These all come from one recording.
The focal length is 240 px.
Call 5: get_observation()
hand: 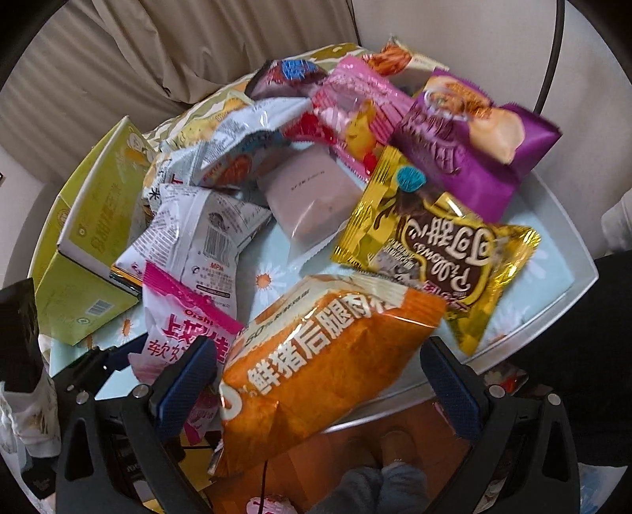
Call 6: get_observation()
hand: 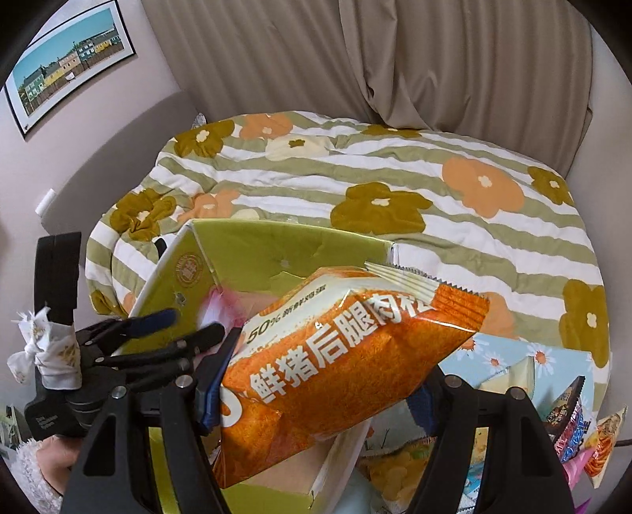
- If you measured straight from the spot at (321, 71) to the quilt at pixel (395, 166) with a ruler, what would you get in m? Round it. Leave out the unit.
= 0.65
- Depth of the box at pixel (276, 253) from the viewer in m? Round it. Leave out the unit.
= 0.27
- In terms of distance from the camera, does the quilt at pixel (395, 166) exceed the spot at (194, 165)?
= no
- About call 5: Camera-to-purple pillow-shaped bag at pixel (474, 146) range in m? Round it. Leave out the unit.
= 0.11
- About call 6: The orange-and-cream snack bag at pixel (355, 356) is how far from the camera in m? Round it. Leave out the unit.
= 0.07
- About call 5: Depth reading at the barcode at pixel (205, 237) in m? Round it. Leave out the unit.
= 0.15
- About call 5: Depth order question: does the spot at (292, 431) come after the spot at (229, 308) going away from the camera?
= no
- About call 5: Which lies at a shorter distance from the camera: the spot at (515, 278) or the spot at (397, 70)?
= spot at (515, 278)
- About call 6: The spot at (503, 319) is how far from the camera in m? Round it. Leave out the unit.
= 0.41
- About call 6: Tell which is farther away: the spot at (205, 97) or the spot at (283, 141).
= spot at (205, 97)
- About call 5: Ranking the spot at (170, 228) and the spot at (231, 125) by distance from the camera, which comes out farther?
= spot at (231, 125)
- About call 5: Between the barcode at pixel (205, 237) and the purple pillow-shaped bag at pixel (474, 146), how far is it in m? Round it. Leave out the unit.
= 0.18
